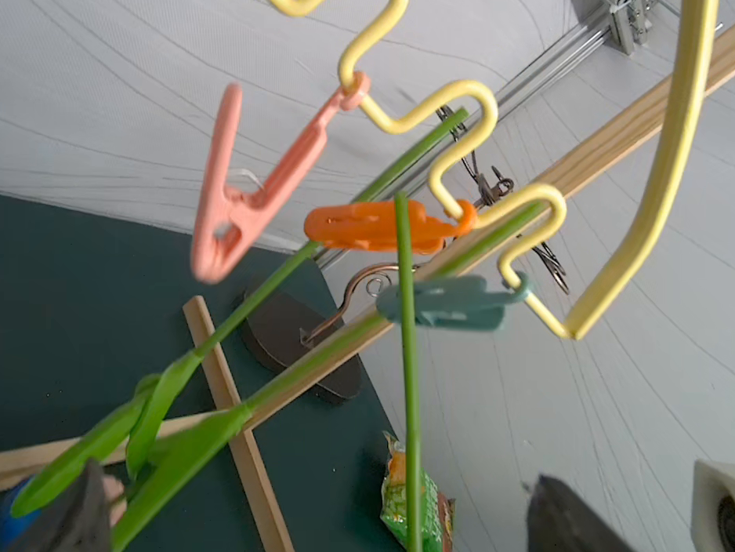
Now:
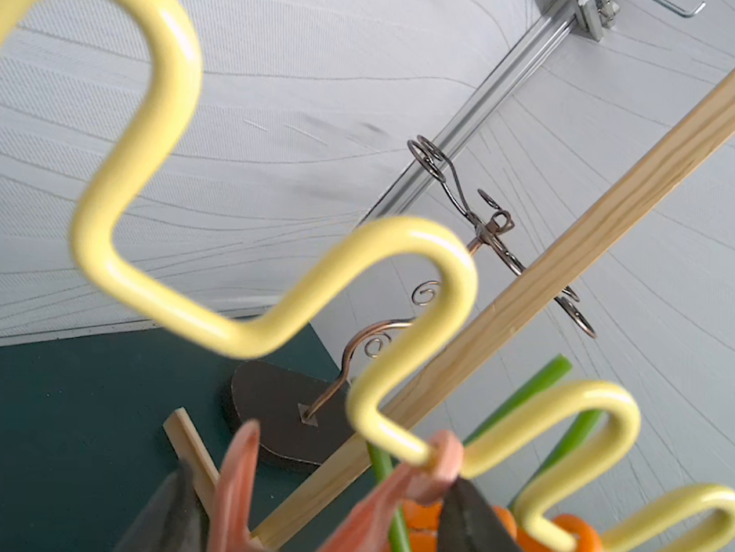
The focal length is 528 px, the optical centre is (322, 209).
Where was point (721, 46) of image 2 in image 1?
out of view
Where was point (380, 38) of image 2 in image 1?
[423, 8]
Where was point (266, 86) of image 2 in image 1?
[317, 30]
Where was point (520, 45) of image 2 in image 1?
[555, 47]
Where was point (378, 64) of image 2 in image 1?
[419, 34]
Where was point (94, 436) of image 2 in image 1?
[126, 297]
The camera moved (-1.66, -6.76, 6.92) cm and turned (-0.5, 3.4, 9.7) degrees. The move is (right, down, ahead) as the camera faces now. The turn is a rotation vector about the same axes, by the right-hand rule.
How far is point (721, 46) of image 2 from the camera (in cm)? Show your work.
In image 1: out of view, so can't triangulate
Estimated depth ≈ 60.8 cm
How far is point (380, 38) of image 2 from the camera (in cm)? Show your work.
In image 1: (423, 8)
Lens distortion: small, but non-square pixels can throw off triangulation
Estimated depth ≈ 50.6 cm
